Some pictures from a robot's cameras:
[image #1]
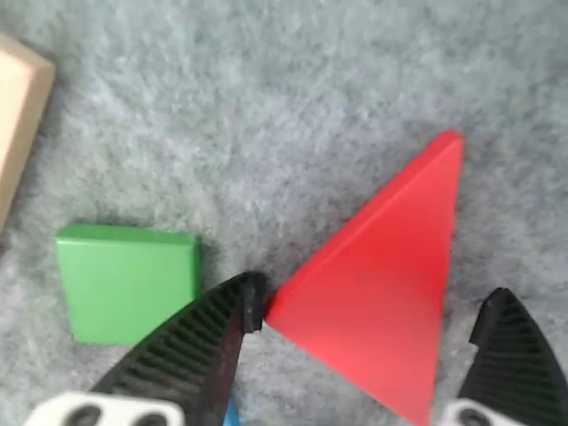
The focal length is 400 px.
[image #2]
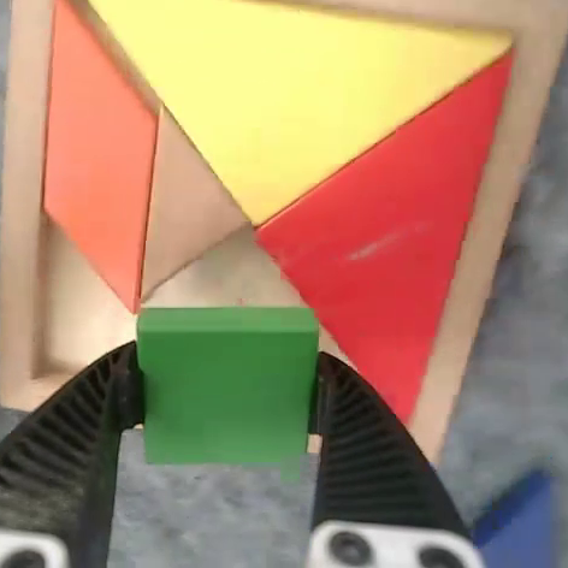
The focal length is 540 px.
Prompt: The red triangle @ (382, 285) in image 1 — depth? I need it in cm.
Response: The range from the camera to the red triangle @ (382, 285) in image 1 is 10.9 cm.

